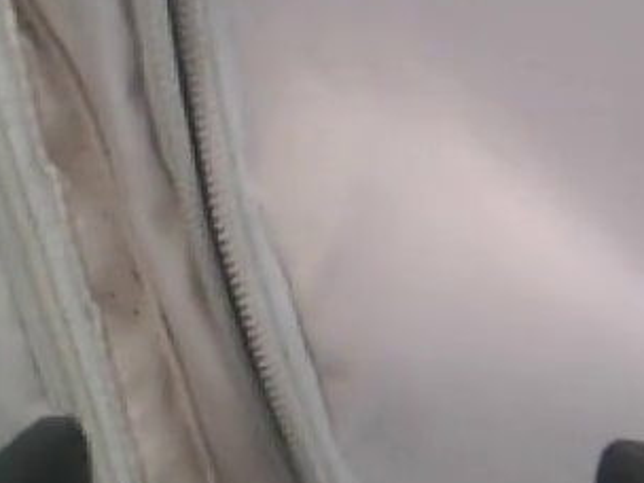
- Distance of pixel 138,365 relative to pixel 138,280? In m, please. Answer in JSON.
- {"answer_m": 0.017}
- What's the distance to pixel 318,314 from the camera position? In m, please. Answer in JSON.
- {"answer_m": 0.194}
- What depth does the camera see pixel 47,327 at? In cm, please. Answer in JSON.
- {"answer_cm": 18.6}
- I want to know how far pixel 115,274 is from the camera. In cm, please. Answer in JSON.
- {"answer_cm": 18.0}
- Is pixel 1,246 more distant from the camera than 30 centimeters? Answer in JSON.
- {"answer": false}
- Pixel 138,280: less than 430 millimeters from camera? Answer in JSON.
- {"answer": true}
